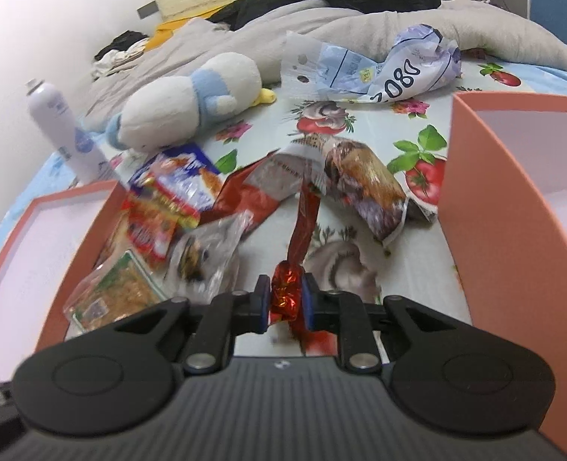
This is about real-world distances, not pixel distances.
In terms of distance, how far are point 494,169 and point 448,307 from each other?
108mm

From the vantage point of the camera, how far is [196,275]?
21.8 cm

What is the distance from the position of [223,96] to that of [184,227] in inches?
8.42

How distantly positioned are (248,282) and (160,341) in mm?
168

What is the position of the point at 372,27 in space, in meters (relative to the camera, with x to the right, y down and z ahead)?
(0.168, -0.376, 0.399)

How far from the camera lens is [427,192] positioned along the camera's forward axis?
0.243 meters

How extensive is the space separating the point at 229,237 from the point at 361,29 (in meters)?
0.453

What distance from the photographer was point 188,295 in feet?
0.694

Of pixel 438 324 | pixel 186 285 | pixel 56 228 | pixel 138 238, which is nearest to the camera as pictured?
pixel 438 324

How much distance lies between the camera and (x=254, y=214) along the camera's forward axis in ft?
0.834

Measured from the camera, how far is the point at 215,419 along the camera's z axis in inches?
1.60

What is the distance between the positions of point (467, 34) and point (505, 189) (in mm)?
508

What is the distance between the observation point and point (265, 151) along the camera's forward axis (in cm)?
33.7

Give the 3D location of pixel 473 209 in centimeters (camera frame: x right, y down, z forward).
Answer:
(12.4, -1.2, 15.0)

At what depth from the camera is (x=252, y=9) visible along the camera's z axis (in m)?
0.606

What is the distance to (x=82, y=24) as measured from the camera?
3.479ft

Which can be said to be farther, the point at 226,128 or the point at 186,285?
the point at 226,128

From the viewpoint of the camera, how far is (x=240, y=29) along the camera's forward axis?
513 mm

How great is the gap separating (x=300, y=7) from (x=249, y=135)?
1.429 feet

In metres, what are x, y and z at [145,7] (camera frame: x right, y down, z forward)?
(-0.967, -1.526, 1.278)

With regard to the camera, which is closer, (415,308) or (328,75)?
(415,308)

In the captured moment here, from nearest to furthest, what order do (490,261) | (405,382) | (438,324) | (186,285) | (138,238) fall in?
(405,382), (438,324), (490,261), (186,285), (138,238)

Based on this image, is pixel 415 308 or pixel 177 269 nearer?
pixel 415 308
